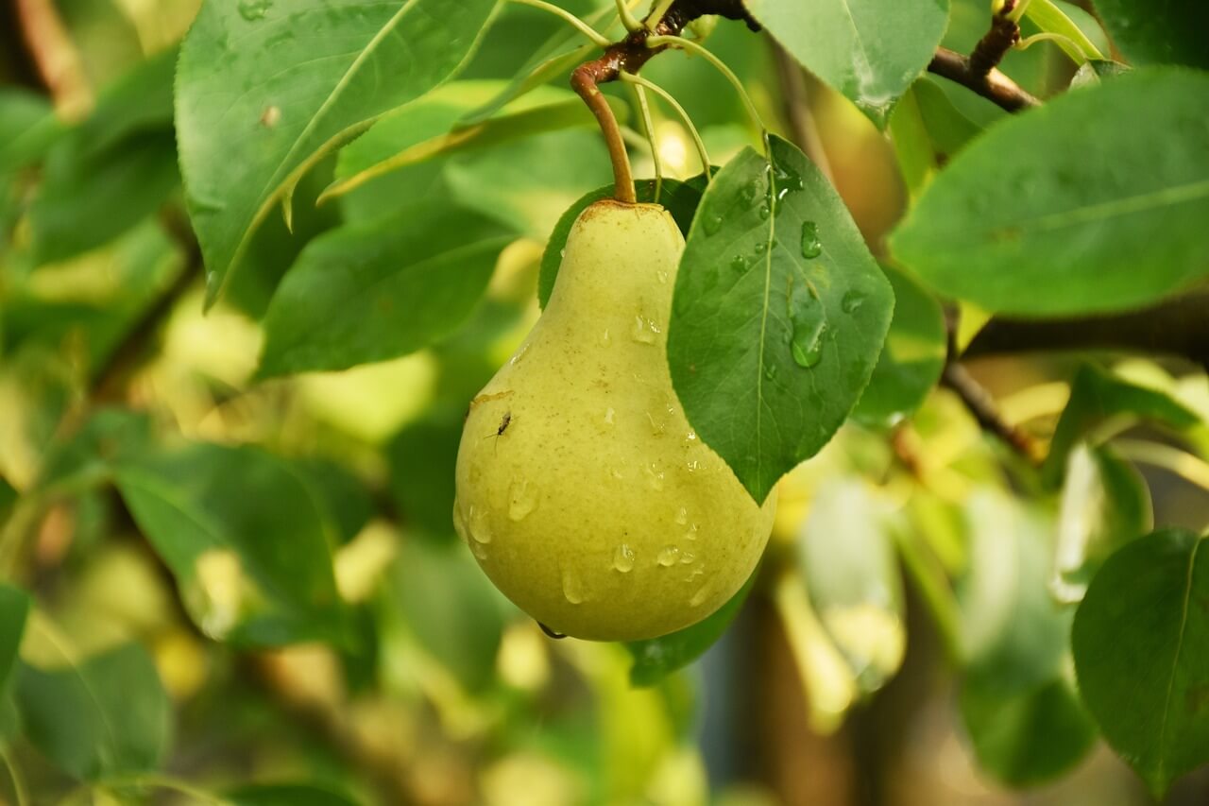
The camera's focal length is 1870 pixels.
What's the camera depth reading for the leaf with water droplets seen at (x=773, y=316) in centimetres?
38.9
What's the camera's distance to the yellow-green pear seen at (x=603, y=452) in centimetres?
39.9
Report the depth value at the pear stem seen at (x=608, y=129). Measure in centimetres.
41.1
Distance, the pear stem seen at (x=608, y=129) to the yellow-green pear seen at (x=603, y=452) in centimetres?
7.2
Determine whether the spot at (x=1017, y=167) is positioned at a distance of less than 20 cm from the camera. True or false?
false
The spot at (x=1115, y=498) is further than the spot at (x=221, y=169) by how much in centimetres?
21.5
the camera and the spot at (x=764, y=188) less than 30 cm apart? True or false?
false
